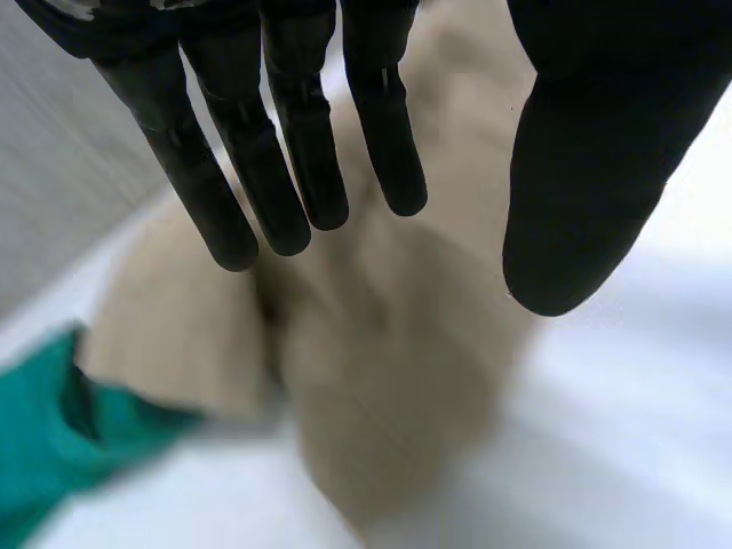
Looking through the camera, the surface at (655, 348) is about 23.6 centimetres away.
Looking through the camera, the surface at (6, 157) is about 61.3 centimetres away.
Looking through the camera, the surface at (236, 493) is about 29.0 centimetres away.
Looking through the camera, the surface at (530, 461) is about 22.9 centimetres away.
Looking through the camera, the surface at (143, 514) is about 30.2 centimetres away.
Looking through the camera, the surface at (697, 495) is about 19.4 centimetres away.
